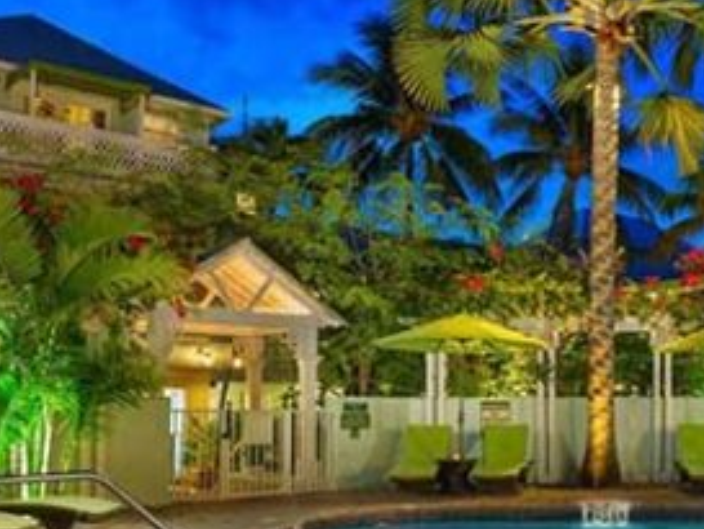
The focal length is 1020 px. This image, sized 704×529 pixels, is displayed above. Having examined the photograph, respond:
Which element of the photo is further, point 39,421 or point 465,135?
point 465,135

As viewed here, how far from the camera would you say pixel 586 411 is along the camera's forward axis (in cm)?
1484

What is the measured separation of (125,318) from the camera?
12.6 meters

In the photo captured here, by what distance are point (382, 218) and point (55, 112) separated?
31.6 ft

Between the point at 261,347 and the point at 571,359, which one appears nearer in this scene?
the point at 571,359

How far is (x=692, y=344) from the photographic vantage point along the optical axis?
41.9 feet

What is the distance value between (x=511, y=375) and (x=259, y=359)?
5403mm

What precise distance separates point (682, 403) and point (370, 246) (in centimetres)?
586

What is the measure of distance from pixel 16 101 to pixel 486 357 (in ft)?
42.0

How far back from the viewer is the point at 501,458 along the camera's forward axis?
13672 mm

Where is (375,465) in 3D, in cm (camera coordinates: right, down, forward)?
(37, 292, 1501)

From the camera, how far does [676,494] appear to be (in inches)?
497

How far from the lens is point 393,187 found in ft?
58.4

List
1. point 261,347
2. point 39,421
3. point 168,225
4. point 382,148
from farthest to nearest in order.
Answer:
point 382,148 → point 261,347 → point 168,225 → point 39,421

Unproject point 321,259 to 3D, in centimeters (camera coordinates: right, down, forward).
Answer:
(-40, -7, 1661)

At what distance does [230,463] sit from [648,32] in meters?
8.24

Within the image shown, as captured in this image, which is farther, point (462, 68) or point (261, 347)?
point (261, 347)

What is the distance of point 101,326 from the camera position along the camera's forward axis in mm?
12891

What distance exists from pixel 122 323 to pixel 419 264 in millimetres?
5719

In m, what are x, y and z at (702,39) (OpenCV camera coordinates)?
(4.65, -3.04, 13.20)

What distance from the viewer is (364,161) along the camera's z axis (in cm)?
2758

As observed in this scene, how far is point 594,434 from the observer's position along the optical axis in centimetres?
1344

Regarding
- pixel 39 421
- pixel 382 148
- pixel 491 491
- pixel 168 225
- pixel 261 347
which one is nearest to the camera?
pixel 39 421
